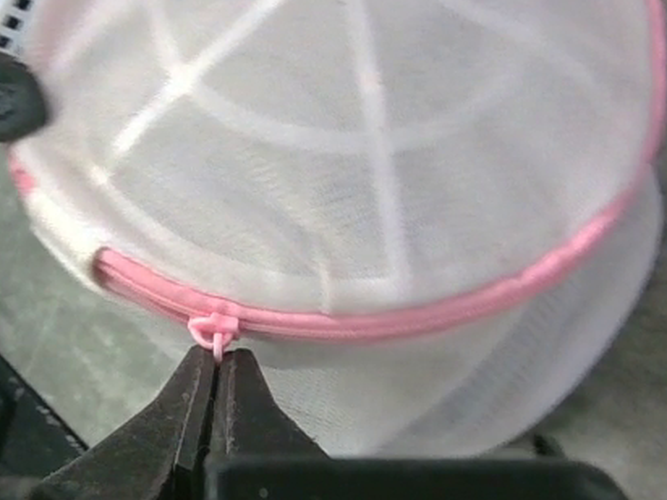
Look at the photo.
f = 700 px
### In this picture, how far from the camera is the surface at [318, 20]? Give it in mm.
139mm

### Estimate the distance between the camera and the surface at [199, 68]. Give it in mm.
139mm

### How far are the surface at [199, 68] and the surface at [237, 65] from each other? Give it in mm.
8mm

### Find the distance between the surface at [365, 47] and the surface at [280, 191]. Give it in mm.
32mm

### Tell me the distance between the surface at [335, 238] and the surface at [318, 20]. Give it in mm.
43mm

### What depth would a depth sensor at the camera report for the surface at [280, 191]? Give it in mm.
136mm

### From where this photo was taken, how far away is the surface at [619, 59]? Give it in mm.
155mm

### Give me the range from the camera to the surface at [335, 238]. Give it in mm.
137mm

